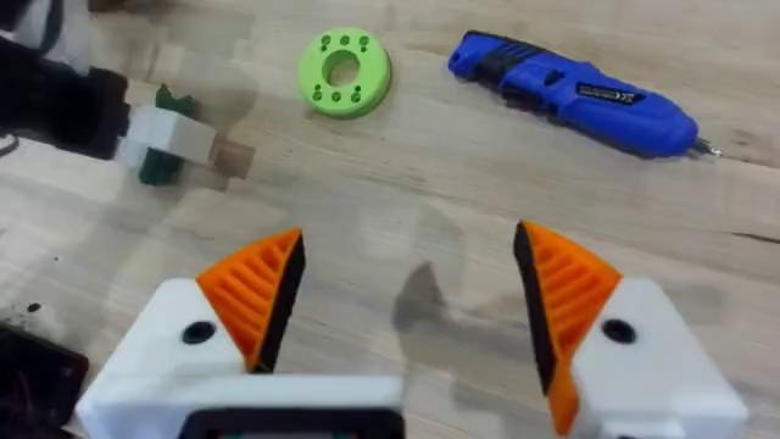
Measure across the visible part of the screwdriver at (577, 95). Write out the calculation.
Actual size ≈ 23.3 cm
Edge pixels: (456, 46), (718, 153)
Size in pixels = √((718 - 456)² + (153 - 46)²) = 283 px
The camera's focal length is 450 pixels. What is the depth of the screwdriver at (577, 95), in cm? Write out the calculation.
Distance from the camera = focal length · actual size / size in pixels = 450 · 23.3 / 283 = 37.0 cm
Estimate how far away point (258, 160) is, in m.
0.450
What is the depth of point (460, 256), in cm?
39.5
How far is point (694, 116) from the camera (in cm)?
37.4
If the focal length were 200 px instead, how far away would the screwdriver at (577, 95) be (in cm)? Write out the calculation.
Distance from the camera = focal length · actual size / size in pixels = 200 · 23.3 / 283 = 16.5 cm
